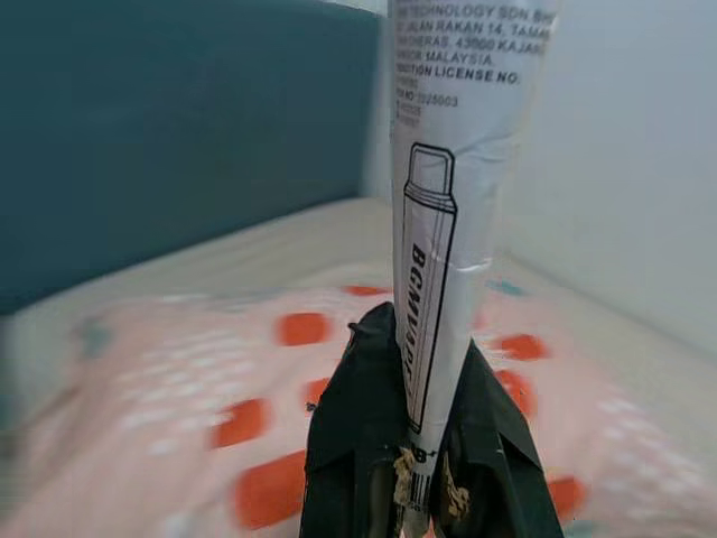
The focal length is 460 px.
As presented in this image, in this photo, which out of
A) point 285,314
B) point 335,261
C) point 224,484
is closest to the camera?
point 224,484

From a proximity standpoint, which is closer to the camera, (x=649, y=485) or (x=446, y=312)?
(x=446, y=312)

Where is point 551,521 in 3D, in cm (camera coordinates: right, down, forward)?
(2.6, 3.5, 6.1)

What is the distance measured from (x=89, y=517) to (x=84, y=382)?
0.587 ft

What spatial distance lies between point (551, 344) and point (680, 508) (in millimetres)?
170

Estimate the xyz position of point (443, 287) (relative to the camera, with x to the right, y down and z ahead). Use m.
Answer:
(0.012, 0.003, 0.062)

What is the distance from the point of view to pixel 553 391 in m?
0.41

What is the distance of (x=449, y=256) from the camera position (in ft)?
0.20

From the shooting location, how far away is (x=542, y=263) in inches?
35.64

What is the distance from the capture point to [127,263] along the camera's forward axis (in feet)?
2.75

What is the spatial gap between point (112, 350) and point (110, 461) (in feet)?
0.43

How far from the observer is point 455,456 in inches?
2.60

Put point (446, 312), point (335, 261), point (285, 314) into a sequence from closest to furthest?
point (446, 312) → point (285, 314) → point (335, 261)

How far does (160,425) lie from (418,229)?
0.35m

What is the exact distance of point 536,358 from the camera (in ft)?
1.44

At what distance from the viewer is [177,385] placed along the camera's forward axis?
374 mm

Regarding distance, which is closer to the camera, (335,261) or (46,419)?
(46,419)

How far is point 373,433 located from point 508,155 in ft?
0.14

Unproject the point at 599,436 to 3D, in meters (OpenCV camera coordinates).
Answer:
(0.208, 0.150, 0.390)

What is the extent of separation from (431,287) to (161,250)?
2.925ft

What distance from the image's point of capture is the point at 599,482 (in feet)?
1.24

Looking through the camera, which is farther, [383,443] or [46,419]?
[46,419]

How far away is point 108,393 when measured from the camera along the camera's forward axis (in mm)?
389
